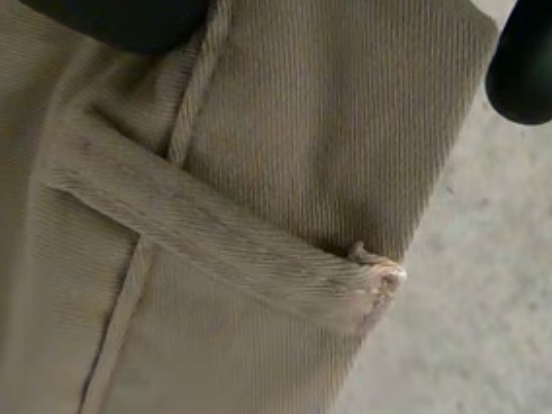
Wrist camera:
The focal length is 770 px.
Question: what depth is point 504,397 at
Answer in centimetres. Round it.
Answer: 68

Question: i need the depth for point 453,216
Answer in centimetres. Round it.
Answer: 69

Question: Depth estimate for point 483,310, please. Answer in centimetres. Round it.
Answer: 68

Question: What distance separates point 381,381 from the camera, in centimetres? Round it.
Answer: 71

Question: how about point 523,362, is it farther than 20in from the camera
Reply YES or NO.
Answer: YES

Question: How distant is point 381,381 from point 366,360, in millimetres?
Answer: 22

